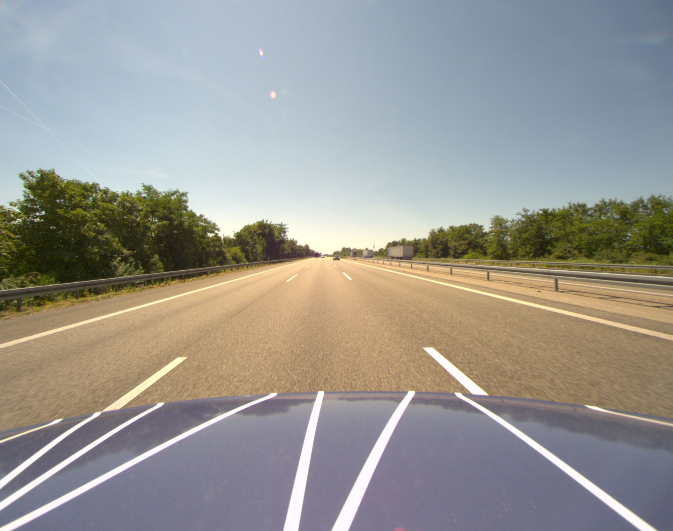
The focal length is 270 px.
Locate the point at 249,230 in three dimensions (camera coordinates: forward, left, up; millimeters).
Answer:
(52982, 18063, 7014)

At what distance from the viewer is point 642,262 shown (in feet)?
89.9

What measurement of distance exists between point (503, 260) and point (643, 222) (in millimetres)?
21170

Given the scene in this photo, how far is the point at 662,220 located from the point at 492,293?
29.4 meters

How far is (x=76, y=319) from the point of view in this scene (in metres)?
7.39

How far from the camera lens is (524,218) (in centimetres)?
4352

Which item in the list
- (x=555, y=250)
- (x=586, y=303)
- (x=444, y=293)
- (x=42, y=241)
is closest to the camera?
(x=586, y=303)

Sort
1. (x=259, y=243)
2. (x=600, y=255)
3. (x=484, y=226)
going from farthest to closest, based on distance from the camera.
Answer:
(x=484, y=226), (x=259, y=243), (x=600, y=255)

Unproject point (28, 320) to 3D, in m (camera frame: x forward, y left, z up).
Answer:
(7.31, 9.06, -1.62)

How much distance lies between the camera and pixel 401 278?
55.9 ft

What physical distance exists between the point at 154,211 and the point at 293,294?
1804 cm

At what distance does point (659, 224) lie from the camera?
26.6 meters

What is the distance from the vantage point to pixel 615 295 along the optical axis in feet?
32.5

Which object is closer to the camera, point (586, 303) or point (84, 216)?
point (586, 303)

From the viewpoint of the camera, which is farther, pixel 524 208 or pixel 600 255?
pixel 524 208

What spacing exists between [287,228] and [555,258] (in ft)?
200

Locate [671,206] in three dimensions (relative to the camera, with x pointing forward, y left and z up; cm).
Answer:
(2606, -3025, 539)

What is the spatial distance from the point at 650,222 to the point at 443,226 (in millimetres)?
44261

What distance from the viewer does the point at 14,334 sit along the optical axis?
234 inches

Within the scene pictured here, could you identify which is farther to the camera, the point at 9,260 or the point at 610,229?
the point at 610,229

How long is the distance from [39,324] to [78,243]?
1124cm

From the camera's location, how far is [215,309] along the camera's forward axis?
8.30 m

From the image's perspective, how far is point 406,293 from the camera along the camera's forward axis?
10.9 meters
